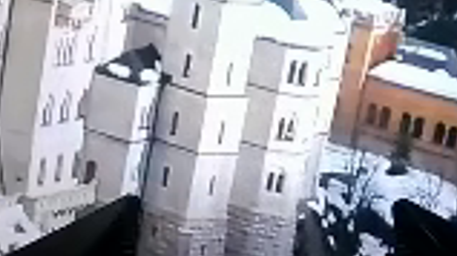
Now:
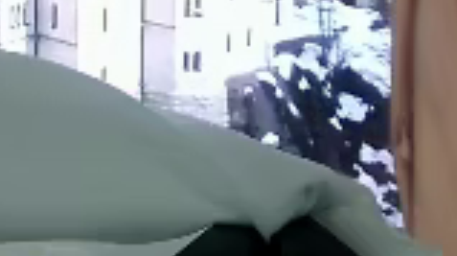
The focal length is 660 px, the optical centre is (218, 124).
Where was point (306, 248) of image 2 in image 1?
on the gripper
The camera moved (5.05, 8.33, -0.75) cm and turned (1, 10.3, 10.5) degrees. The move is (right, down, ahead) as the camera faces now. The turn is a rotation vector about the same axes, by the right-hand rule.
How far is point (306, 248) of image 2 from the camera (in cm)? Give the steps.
In image 1: it moves with the camera, so can't triangulate
Depth by eye ≈ 13.8 cm
